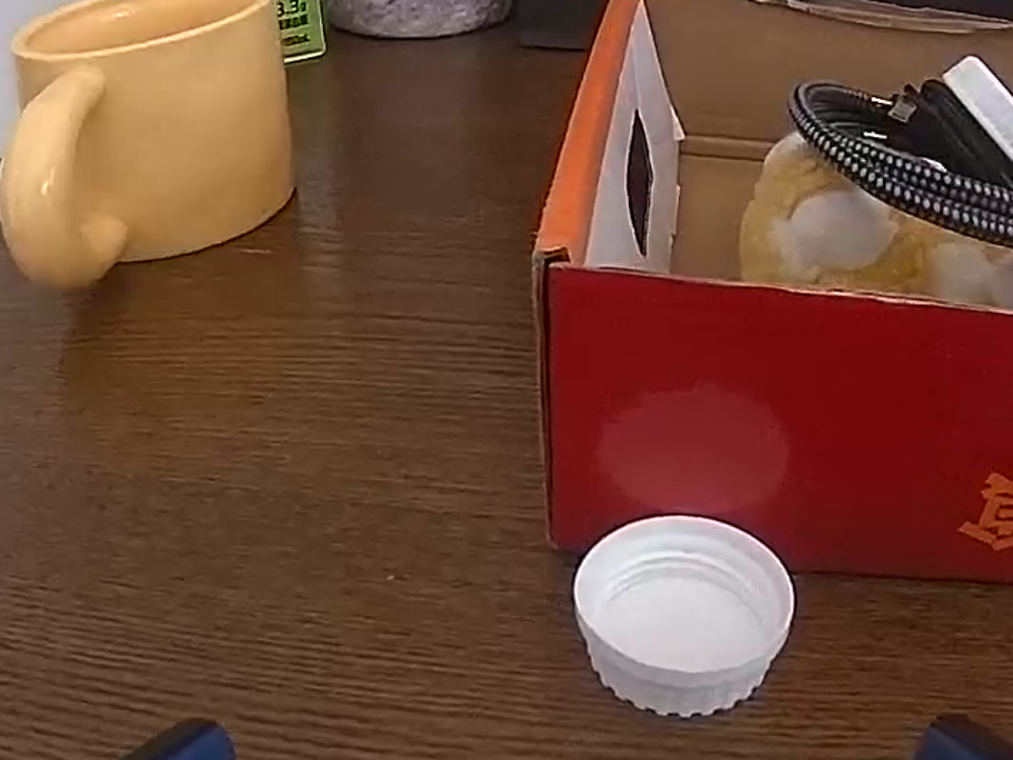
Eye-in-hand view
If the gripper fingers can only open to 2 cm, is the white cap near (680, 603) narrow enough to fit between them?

no

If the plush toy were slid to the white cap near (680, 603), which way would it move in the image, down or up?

down

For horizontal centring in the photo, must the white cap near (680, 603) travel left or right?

left

